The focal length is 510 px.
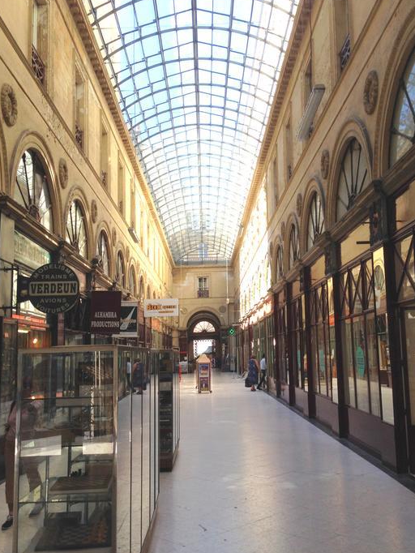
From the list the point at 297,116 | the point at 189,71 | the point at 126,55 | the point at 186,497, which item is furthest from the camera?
the point at 189,71

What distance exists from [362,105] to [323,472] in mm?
6079

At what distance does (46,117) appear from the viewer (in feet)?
35.1

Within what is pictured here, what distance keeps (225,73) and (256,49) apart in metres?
3.23

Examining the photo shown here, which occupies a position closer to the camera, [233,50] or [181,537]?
[181,537]

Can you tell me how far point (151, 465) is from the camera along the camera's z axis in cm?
536

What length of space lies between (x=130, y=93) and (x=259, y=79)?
545 cm

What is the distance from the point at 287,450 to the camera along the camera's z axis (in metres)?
9.03

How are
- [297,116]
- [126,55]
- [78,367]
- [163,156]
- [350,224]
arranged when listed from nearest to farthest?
[78,367] → [350,224] → [297,116] → [126,55] → [163,156]

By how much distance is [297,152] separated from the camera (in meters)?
15.1

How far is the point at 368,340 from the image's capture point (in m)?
8.79

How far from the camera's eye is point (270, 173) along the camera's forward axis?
69.9 ft

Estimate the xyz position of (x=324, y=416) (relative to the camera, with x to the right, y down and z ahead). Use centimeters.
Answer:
(273, 326, 1179)

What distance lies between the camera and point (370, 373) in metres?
8.63

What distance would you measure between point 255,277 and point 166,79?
11.1m

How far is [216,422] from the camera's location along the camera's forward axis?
12710 mm

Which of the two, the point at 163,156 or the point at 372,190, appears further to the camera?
the point at 163,156

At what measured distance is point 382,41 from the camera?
26.1 ft

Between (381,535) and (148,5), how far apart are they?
57.6 ft

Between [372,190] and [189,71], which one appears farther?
[189,71]

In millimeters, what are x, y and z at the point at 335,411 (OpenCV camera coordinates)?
(2689, 2828, 10590)

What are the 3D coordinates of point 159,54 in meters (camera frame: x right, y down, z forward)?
(-1.96, -9.00, 20.69)

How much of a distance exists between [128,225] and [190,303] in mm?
28674
